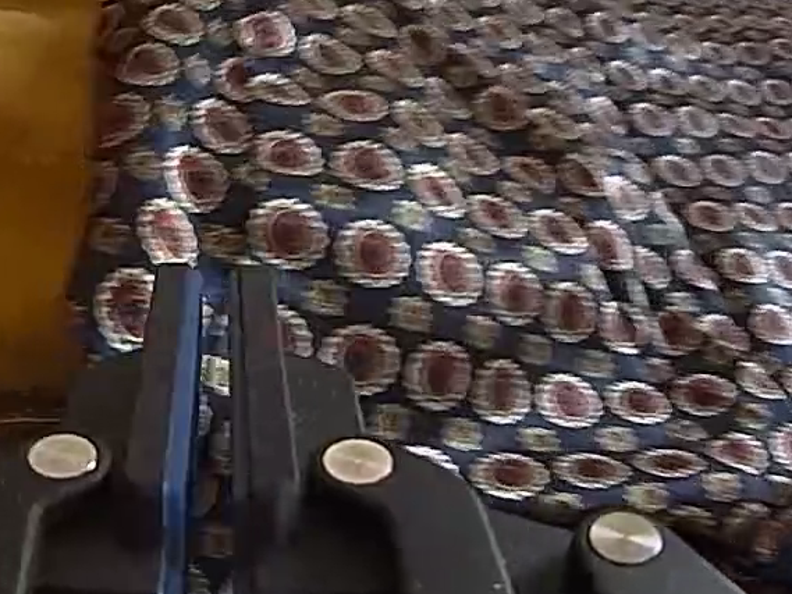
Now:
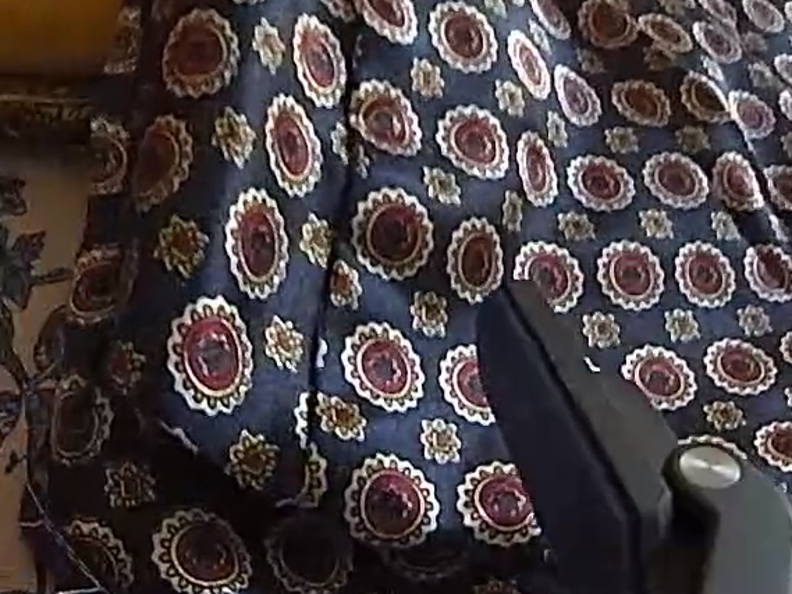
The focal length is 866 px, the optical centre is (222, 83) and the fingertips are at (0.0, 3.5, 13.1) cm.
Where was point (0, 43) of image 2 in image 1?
[9, 362]
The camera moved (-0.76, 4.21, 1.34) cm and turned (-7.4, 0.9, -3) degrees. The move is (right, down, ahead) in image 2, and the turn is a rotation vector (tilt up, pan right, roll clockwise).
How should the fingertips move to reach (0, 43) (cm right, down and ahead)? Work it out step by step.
Match in image 1: (9, 362)
Lens distortion: too large to triangulate
Estimated depth ~ 16.4 cm
Right of the camera = (x - centre x) * depth / focal length = (0 - 222) * 16.4 / 866 = -4.2 cm
Down from the camera = (y - centre y) * depth / focal length = (43 - 83) * 16.4 / 866 = -0.8 cm
Offset = (right, down, depth) - fingertips = (-4.2, -0.8, 16.4) - (0.0, 3.5, 13.1) = (-4.2, -4.3, 3.3) cm
Between the fingers? no
